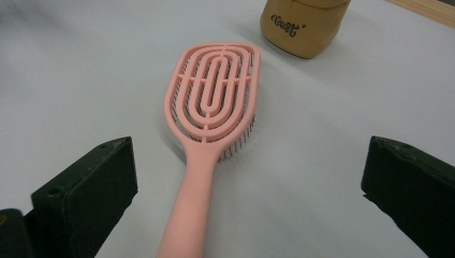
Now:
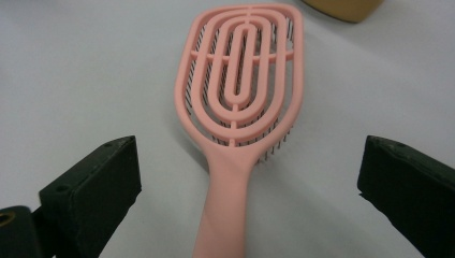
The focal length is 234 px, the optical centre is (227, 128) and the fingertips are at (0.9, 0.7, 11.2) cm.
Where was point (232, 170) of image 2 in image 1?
[202, 161]
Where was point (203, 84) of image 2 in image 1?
[185, 98]
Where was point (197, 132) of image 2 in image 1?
[180, 134]
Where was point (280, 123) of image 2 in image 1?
[239, 125]
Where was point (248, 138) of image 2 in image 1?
[216, 136]
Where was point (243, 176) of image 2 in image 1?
[210, 164]
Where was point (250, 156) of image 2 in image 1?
[217, 149]
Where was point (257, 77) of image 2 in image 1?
[224, 94]
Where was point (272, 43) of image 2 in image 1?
[238, 70]
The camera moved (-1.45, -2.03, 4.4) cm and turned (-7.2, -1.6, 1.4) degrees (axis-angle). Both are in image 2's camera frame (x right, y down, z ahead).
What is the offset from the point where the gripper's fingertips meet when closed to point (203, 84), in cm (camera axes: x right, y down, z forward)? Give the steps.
Match in image 1: (185, 98)
Lens distortion: small
Without the rotation = (185, 98) rotated by (7.2, 1.6, -1.4) degrees = (190, 69)
Shift in y = 69 - 84 = -15 px
Pixels from centre = 69 - 128 = -59 px
Depth = (focal length * move down - pixels from centre * move ahead) / shift = (234 * (-2.03) - (-59) * 4.4) / (-15) = (-475.02 - (-259.6)) / (-15) = -215.42 / (-15) = 14.4 cm
Right of the camera = (x - centre x) * depth / focal length = (203 - 227) * 14.4 / 234 = -1.5 cm
Down from the camera = (y - centre y) * depth / focal length = (84 - 128) * 14.4 / 234 = -2.7 cm
Offset = (right, down, depth) - fingertips = (-1.5, -2.7, 14.4) - (0.9, 0.7, 11.2) = (-2.4, -3.4, 3.2) cm
Between the fingers? no
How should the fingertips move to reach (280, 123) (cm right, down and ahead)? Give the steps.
Match in image 1: (239, 125)
Lens distortion: small
Without the rotation = (239, 125) rotated by (7.2, 1.6, -1.4) degrees = (245, 95)
Shift in x = 245 - 280 = -35 px
Pixels from centre = 245 - 227 = 18 px
Depth = (focal length * move right - pixels from centre * move ahead) / shift = (234 * (-1.45) - 18 * 4.4) / (-35) = (-339.3 - 79.2) / (-35) = -418.5 / (-35) = 12.0 cm
Right of the camera = (x - centre x) * depth / focal length = (280 - 227) * 12.0 / 234 = 2.7 cm
Down from the camera = (y - centre y) * depth / focal length = (123 - 128) * 12.0 / 234 = -0.3 cm
Offset = (right, down, depth) - fingertips = (2.7, -0.3, 12.0) - (0.9, 0.7, 11.2) = (1.8, -1.0, 0.8) cm
Between the fingers? maybe
